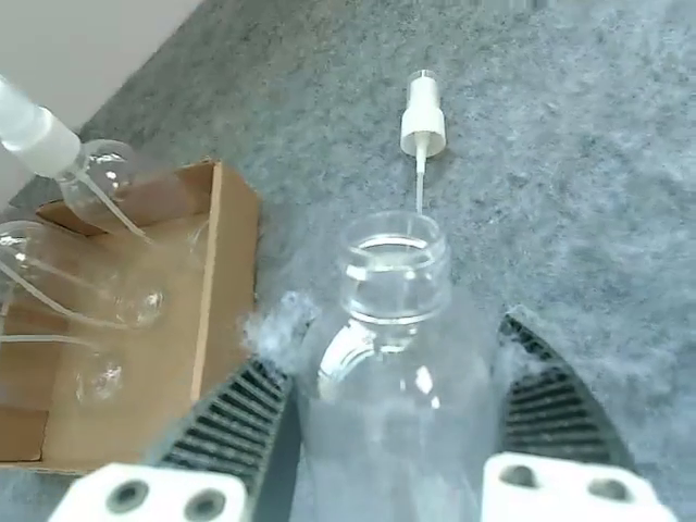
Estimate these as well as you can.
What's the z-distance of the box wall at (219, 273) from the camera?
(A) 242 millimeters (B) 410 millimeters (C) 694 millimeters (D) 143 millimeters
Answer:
(A)
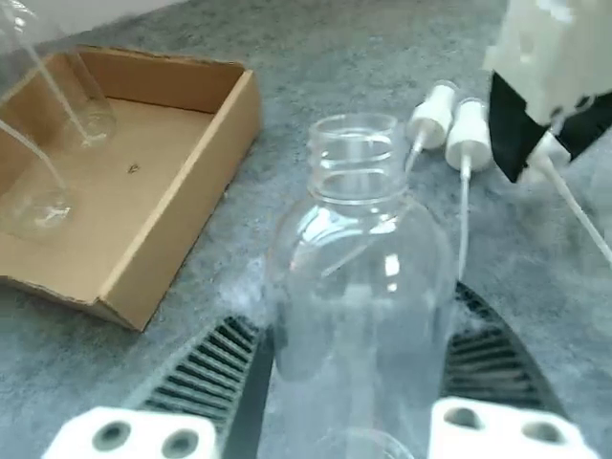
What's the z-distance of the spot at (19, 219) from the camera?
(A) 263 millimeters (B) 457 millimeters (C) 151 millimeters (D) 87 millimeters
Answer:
(A)
